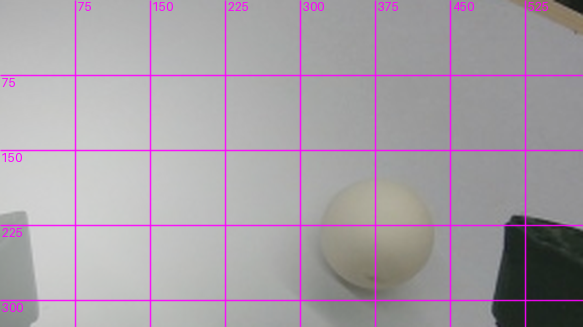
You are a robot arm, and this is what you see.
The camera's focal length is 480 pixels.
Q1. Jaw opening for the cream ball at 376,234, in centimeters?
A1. 3.9

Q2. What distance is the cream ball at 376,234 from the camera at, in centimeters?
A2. 16.0

